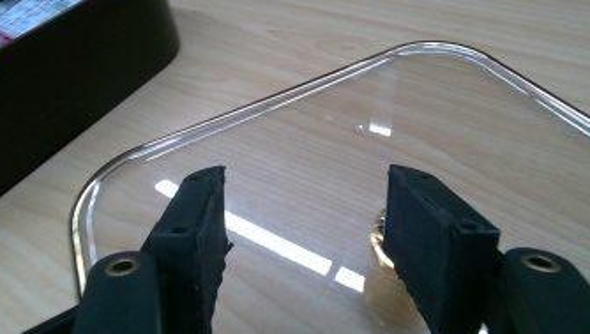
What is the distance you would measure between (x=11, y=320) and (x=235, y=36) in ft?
0.71

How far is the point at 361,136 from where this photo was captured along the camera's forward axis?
0.21m

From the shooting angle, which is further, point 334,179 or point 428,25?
point 428,25

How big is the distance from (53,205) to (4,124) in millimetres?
46

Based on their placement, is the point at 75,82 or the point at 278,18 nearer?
the point at 75,82

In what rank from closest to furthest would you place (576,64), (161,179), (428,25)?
(161,179), (576,64), (428,25)

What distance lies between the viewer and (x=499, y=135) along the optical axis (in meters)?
0.20

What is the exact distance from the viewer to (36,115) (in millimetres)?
193

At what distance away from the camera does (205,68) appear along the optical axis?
0.26m

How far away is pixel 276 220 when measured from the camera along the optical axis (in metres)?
0.18

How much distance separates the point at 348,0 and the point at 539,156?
18.4 centimetres

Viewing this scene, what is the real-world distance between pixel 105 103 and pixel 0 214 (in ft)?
0.27

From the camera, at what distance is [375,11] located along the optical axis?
0.29 metres

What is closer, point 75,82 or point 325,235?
point 325,235

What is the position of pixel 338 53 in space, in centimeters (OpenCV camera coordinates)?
(2.8, -7.5, 25.8)

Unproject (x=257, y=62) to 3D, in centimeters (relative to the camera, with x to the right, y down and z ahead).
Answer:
(-2.6, -7.0, 25.6)

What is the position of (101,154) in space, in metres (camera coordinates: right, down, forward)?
(-0.109, -0.007, 0.209)

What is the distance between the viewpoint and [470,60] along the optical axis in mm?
244

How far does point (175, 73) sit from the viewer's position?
0.26m

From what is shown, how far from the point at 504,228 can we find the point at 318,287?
0.275ft

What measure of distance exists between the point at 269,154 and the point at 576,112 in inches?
6.44

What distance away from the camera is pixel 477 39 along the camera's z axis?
25.9 cm

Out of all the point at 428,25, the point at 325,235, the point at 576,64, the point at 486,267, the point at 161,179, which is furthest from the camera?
the point at 428,25
